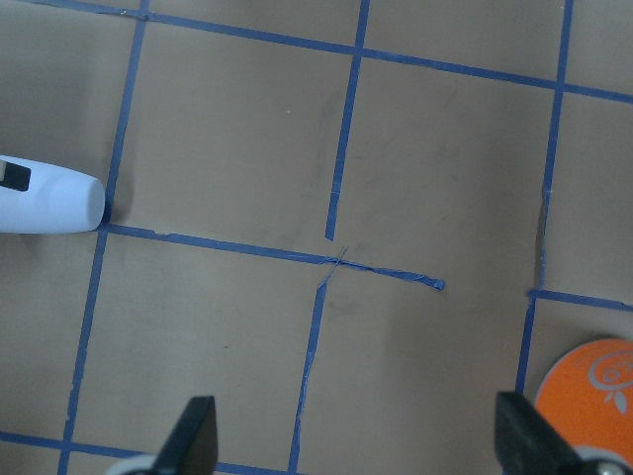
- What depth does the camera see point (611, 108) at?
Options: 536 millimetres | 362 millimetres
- 536 millimetres
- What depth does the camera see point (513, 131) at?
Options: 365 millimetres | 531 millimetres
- 531 millimetres
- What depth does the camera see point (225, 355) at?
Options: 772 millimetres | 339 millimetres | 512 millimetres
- 512 millimetres
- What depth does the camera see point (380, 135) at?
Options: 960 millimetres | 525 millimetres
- 525 millimetres
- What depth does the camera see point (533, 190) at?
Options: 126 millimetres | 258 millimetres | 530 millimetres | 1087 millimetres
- 530 millimetres
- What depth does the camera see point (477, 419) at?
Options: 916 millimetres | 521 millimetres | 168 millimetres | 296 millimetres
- 521 millimetres
